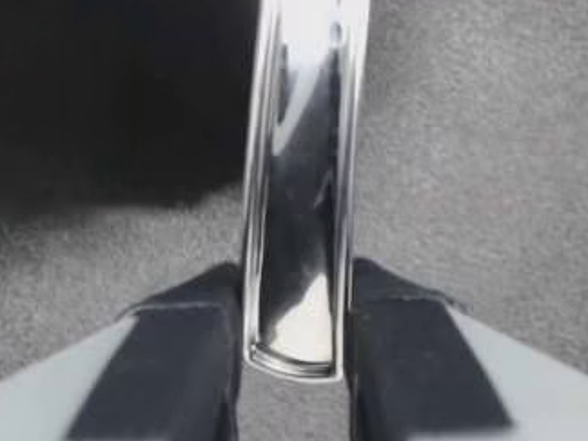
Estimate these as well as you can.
Report the point-to-point distance between point x=207, y=44 and point x=95, y=254. [mm] No need to be exact. Answer: 37
Give me the depth of point x=95, y=254. [mm] No need to be exact. Answer: 179
Which one is closer up, point x=302, y=416 or point x=207, y=44? Answer: point x=207, y=44
So how far is point x=550, y=274 from point x=465, y=294 in mm? No need to be exact. Answer: 15
